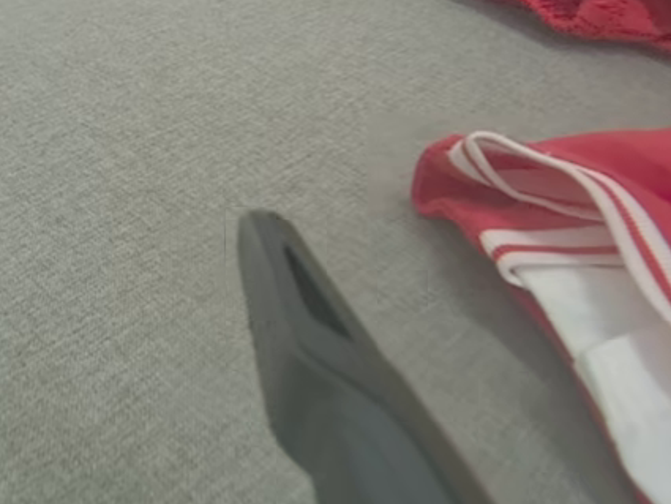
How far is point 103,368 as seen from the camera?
0.566ft

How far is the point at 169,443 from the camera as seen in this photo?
16.4cm

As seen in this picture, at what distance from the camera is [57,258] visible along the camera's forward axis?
19.5 centimetres

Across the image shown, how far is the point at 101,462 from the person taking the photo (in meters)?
0.156

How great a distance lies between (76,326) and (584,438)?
0.392 feet

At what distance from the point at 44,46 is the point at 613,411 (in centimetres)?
22.0

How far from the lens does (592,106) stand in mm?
321

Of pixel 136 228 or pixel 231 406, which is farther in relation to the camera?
pixel 136 228

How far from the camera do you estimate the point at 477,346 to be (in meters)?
0.214

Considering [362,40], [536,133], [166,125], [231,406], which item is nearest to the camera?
[231,406]

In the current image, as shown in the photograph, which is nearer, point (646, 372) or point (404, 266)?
point (646, 372)

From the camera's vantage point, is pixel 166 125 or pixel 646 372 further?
pixel 166 125

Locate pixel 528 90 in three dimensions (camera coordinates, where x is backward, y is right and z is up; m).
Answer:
(-0.318, 0.068, 0.060)

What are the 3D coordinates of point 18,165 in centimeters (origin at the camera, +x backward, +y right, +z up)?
(-22.0, -9.4, 2.6)

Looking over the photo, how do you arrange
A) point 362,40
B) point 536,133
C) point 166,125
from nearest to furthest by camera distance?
point 166,125, point 536,133, point 362,40

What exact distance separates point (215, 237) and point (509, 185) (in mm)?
78

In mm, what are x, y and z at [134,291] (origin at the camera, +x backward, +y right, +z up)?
(-193, -49, -10)

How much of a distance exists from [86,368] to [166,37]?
172 millimetres

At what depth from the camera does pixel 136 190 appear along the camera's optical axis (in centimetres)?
22.4

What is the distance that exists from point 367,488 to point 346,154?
0.620ft

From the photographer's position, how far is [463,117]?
29.2 cm

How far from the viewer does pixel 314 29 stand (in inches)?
12.89

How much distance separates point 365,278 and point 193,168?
62 mm
